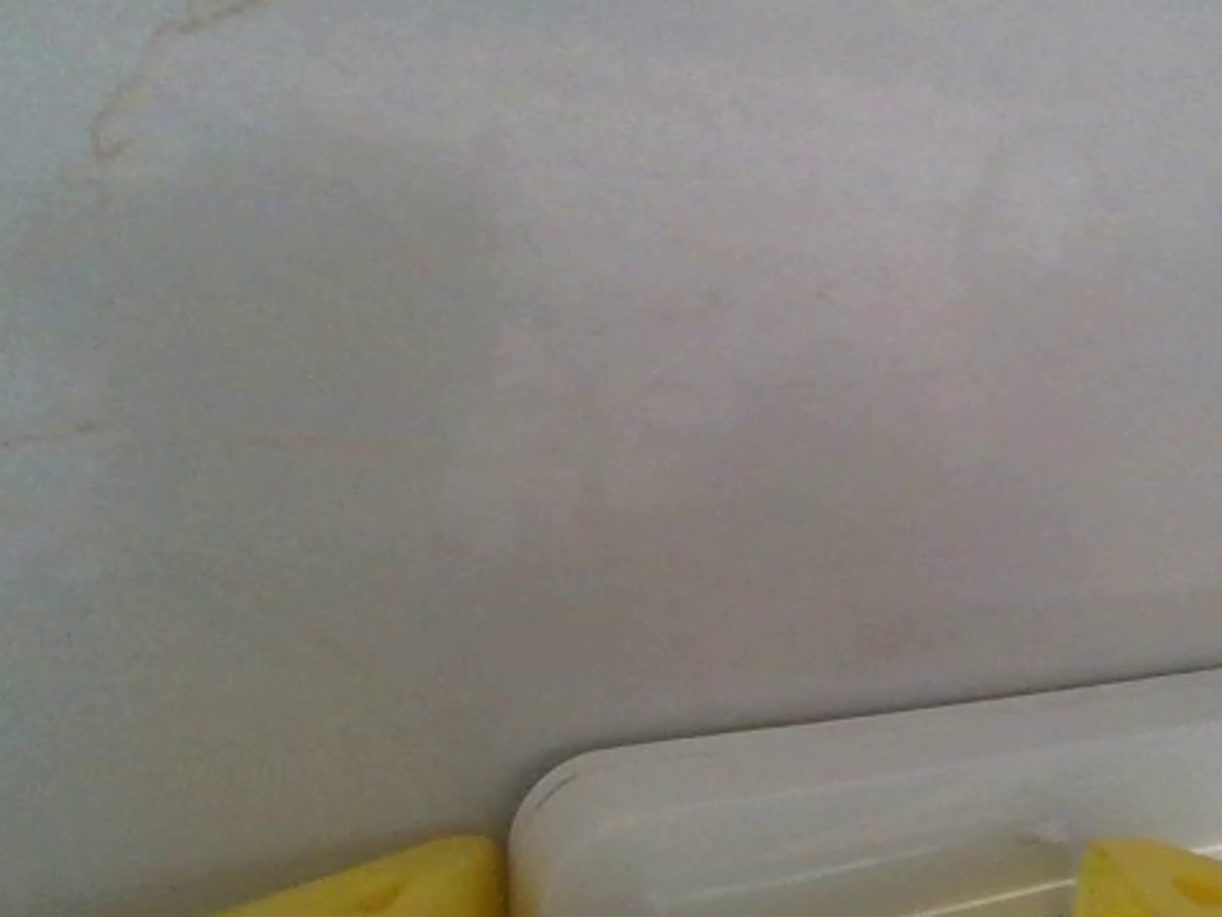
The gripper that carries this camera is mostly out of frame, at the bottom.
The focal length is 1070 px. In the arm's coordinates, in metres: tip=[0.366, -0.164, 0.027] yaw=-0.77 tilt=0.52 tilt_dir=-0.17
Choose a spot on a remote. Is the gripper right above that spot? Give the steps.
Remote: at (801, 894)
Spot straight below the gripper: (792, 894)
Error right in the image ≈ -0.002 m
Error up in the image ≈ 0.004 m
Image right, in the arm's axes = (cos(yaw), sin(yaw)) = (cos(-0.77), sin(-0.77)) = (0.718, -0.696)
Image up, in the arm's axes = (-sin(yaw), cos(yaw)) = (0.696, 0.718)
Move = error right · image right + error up · image up = -0.002 · (0.718, -0.696) + 0.004 · (0.696, 0.718) = (0.001, 0.004) m
Goal = tip + move = (0.366, -0.164) + (0.001, 0.004) = (0.367, -0.160) m
Length of the move = √(0.001² + 0.004²) = 0.004 m
Lined up (within 0.02 m)? 0.004 < 0.02, so yes
